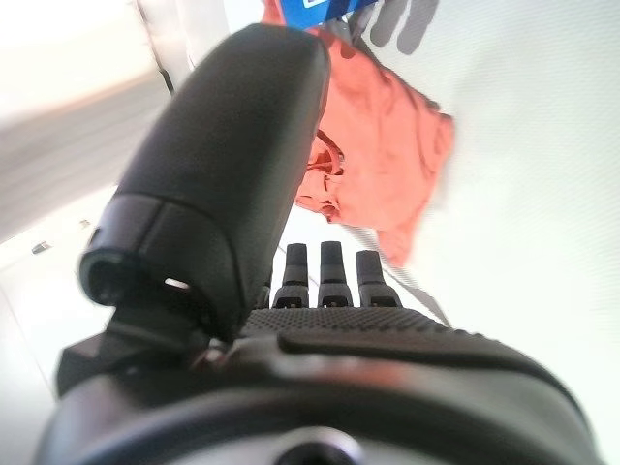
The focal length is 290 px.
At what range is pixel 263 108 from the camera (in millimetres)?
66

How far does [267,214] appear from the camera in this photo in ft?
0.20

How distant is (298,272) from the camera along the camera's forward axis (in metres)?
0.15

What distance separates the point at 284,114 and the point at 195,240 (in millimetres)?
38

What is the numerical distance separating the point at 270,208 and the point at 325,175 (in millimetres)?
407

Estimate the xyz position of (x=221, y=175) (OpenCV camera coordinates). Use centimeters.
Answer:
(-1.2, -1.0, 5.5)

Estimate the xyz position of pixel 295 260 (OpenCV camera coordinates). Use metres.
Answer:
(0.005, 0.016, 0.159)

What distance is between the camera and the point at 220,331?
55mm

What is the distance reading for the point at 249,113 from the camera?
6.3 cm

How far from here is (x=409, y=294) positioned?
20.16 inches

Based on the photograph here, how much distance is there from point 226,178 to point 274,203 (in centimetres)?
1.3

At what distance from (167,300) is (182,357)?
0.40 inches

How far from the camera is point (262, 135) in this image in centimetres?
6.3

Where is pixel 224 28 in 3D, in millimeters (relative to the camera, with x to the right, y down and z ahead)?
(-122, -399, 584)

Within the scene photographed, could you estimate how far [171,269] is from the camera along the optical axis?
0.155 feet

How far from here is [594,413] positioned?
1.121 ft

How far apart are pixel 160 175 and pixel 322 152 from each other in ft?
1.30

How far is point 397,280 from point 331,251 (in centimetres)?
39.3
